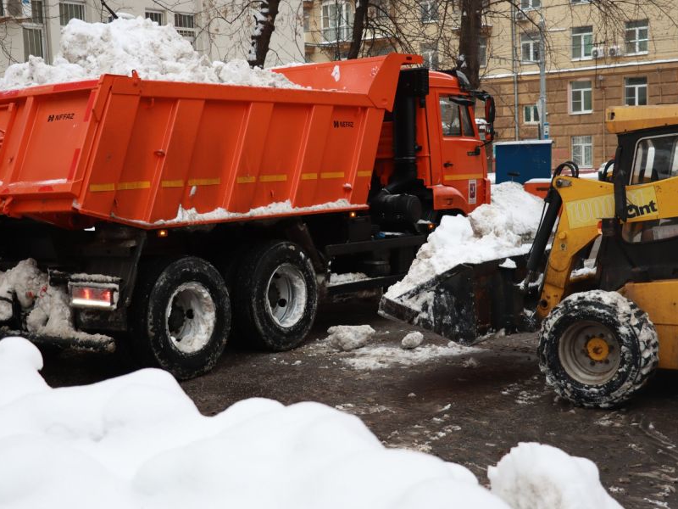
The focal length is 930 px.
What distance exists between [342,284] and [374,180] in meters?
1.63

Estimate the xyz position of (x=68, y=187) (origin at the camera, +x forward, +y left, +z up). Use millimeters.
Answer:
(6857, 2024, 504)

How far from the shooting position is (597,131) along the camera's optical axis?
147 ft

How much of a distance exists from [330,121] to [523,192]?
19.4 feet

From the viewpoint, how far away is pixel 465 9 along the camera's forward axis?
19.3m

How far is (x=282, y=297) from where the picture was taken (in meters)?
9.31

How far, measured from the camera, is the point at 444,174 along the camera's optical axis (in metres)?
11.1

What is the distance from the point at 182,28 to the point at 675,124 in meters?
17.7

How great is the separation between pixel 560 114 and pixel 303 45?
70.8 feet

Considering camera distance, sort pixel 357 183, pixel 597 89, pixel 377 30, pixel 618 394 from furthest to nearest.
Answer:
pixel 597 89 → pixel 377 30 → pixel 357 183 → pixel 618 394

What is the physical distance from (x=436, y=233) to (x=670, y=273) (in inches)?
80.2

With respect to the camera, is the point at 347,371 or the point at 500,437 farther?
the point at 347,371

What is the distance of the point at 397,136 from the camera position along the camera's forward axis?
10.8 meters

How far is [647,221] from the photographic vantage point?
668cm

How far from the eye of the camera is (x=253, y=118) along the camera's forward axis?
8.34 m

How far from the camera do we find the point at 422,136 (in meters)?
10.8

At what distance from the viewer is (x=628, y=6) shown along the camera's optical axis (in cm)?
3399

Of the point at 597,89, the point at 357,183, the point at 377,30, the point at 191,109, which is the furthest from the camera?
the point at 597,89

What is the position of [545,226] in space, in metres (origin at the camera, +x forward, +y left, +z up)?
(7.18, -1.58, 0.22)

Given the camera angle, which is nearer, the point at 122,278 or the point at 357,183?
the point at 122,278

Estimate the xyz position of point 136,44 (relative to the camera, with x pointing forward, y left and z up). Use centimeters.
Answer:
(823, 182, 188)

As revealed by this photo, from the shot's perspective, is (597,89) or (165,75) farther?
(597,89)

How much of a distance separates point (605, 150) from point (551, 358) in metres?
39.6
